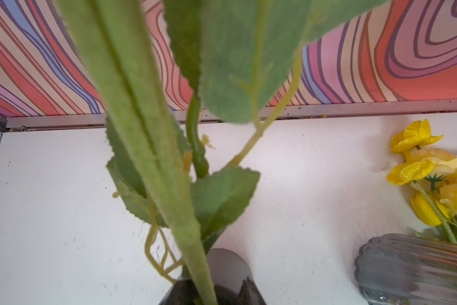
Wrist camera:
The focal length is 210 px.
<question>Say how far the tool tip is from the yellow bloom at (416, 136). [inches]</question>
<answer>15.2 inches</answer>
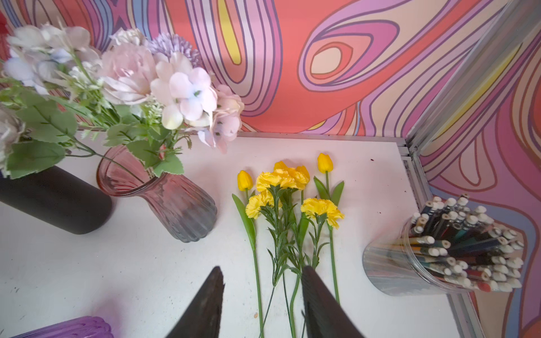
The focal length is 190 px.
<question>Say how far the tool tip is from the rose at (128, 68). [inches]</question>
<answer>7.6 inches</answer>
